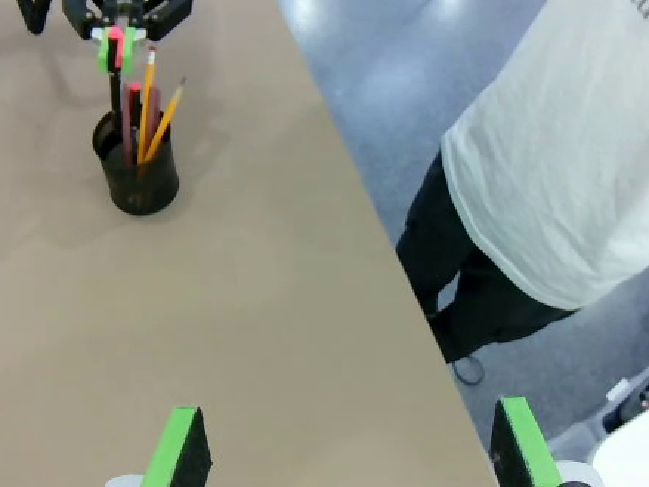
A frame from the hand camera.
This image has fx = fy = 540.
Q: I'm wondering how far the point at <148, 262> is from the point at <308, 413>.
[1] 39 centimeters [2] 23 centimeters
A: [2]
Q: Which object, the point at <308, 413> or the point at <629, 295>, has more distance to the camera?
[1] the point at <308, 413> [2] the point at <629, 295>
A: [2]
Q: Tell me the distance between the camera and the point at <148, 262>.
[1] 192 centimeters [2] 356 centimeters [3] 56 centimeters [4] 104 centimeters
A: [3]
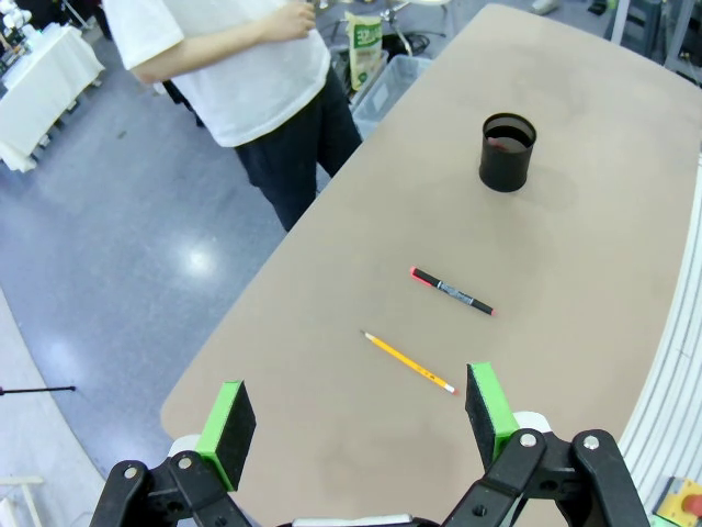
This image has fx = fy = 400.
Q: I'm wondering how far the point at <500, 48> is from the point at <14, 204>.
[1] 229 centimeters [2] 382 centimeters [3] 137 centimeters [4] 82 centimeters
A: [2]
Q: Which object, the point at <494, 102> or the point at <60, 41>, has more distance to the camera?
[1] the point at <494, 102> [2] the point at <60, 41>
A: [2]
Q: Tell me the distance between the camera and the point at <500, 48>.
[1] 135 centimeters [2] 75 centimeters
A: [2]
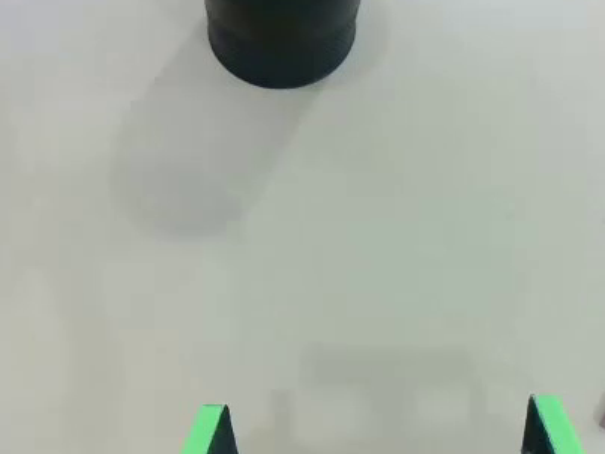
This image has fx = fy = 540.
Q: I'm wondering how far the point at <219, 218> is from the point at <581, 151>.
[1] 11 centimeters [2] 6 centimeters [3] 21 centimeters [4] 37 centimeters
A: [3]
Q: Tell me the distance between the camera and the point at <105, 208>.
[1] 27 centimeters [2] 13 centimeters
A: [1]
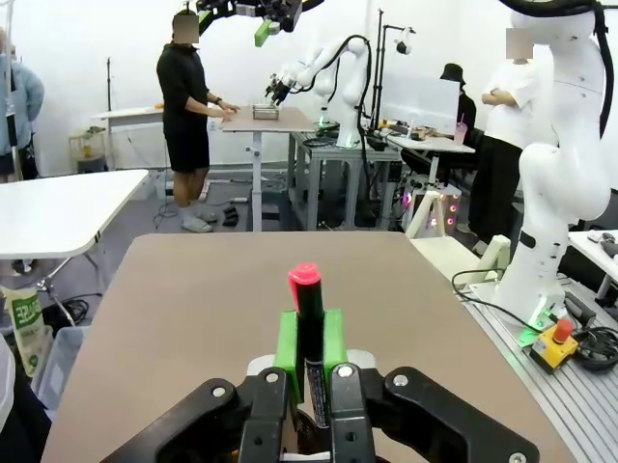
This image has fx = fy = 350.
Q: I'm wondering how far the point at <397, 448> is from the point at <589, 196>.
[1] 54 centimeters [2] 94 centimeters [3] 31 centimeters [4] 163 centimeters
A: [1]
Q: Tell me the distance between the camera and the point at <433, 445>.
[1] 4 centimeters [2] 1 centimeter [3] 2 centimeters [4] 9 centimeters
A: [4]
